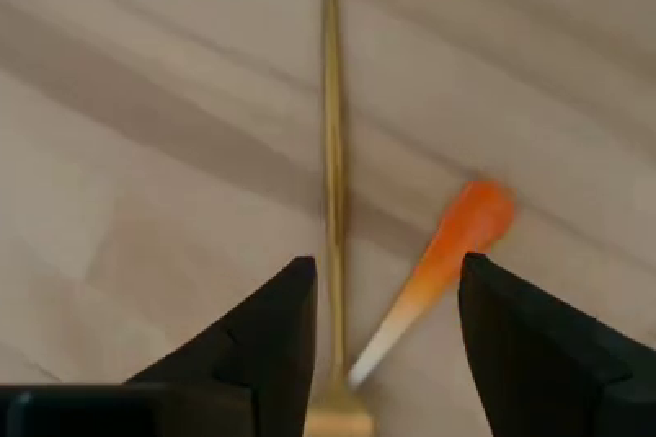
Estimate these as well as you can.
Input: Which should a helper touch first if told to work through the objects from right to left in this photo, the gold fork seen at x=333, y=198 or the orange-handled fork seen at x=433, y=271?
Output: the orange-handled fork
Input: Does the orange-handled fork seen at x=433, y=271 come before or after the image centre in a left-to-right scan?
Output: after
